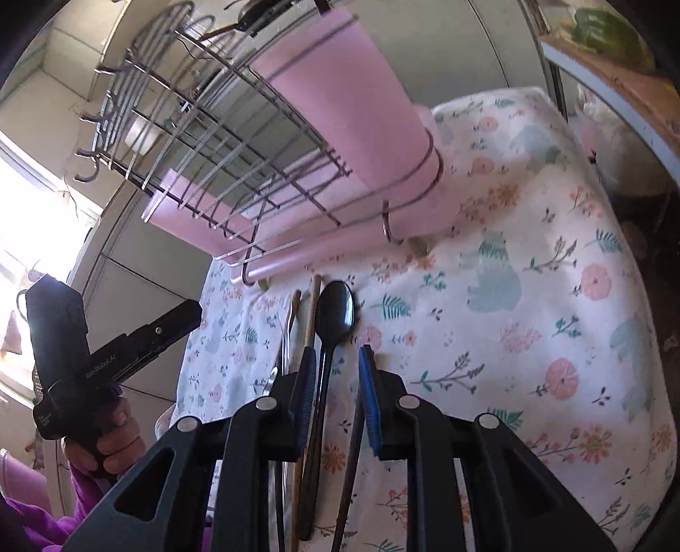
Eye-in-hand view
Prompt: need distance the surface at <413, 327> to the surface at <404, 450>
Roughly is fine.
Response: 4 inches.

Prompt: I'd like the distance from the camera to the surface at <366, 378>.
Options: 8 inches | 4 inches | 6 inches
Response: 4 inches

Prompt: How do the surface at <404, 450> and the surface at <253, 269> compare, which is closer to the camera?
Options: the surface at <404, 450> | the surface at <253, 269>
Response: the surface at <404, 450>

Prompt: What's the range from the camera to the surface at <149, 218>?
Options: 16 inches | 8 inches
Response: 8 inches

